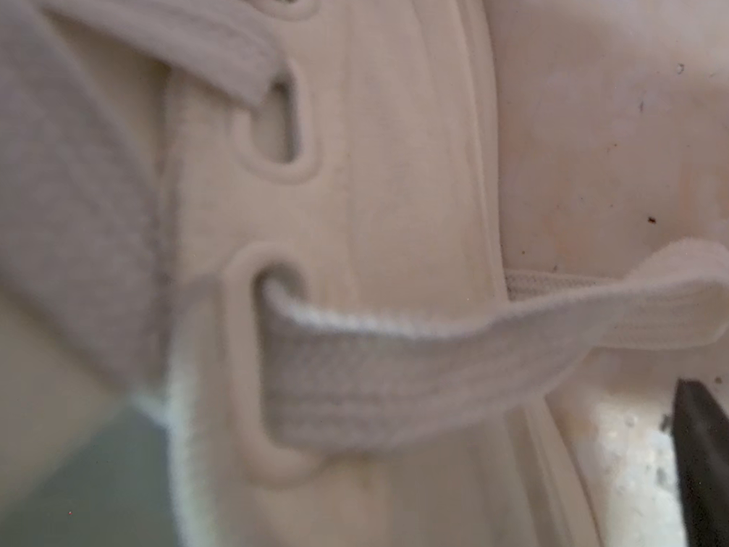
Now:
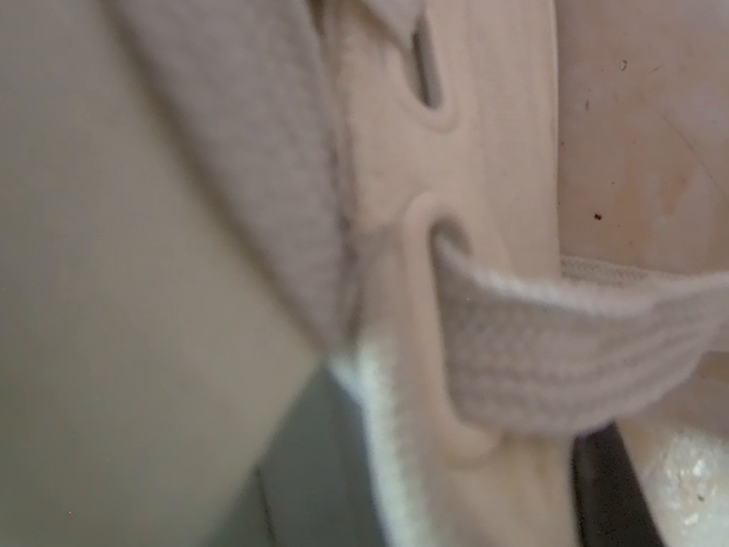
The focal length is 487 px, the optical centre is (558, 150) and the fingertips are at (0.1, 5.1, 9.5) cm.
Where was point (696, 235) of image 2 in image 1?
out of view
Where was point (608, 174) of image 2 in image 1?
[663, 178]
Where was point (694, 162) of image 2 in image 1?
out of view
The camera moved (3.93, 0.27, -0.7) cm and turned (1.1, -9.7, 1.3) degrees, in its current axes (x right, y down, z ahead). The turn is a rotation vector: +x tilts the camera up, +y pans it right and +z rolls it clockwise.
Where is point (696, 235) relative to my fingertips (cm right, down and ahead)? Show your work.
Same point in image 1: out of view, so can't triangulate
Estimated depth ≈ 13.2 cm
Right of the camera ≈ 3.7 cm
Down from the camera ≈ 2.1 cm
Offset = (right, down, depth) − fingertips = (3.7, 2.1, 13.2) − (0.1, 5.1, 9.5) = (3.6, -3.0, 3.7) cm
Between the fingers? no
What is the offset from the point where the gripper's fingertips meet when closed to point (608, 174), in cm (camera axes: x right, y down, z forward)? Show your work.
Same point in image 1: (663, 178)
Lens distortion: small
With the camera's turn undone = (663, 178) rotated by (-1.1, 9.7, -1.3) degrees = (754, 186)
Disparity in x = 754 − 608 = 146 px
Pixels from centre = 754 − 558 = 196 px
Depth = (focal length × move right − pixels from centre × move ahead) ÷ disparity = (487 × 3.93 − 196 × (-0.7)) ÷ 146 = (1913.91 − (-137.2)) ÷ 146 = 2051.11 ÷ 146 = 14.0 cm
Right of the camera = (x − centre x) × depth ÷ focal length = (608 − 558) × 14.0 ÷ 487 = 1.4 cm
Down from the camera = (y − centre y) × depth ÷ focal length = (174 − 150) × 14.0 ÷ 487 = 0.7 cm
Offset = (right, down, depth) − fingertips = (1.4, 0.7, 14.0) − (0.1, 5.1, 9.5) = (1.3, -4.4, 4.5) cm
Between the fingers? no
